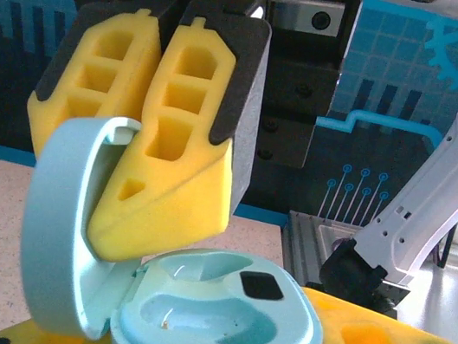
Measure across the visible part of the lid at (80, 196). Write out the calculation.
True size ≈ 3.9 cm
Edge pixels: (80, 118), (80, 336)
Size in the image = 336 − 118 = 218 px
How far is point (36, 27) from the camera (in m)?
0.631
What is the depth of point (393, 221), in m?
0.356
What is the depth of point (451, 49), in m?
0.555
